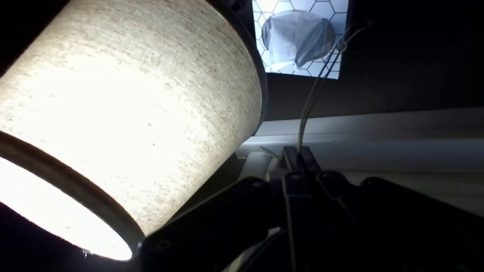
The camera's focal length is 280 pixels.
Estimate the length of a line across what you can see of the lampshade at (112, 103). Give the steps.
Actual size ≈ 16.4 cm
Edge pixels: (41, 34), (198, 187)
Size in the image = √((198 - 41)² + (187 - 34)²) = 219 px
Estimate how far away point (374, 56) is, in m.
0.342
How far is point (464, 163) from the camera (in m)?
0.316
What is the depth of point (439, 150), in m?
0.318
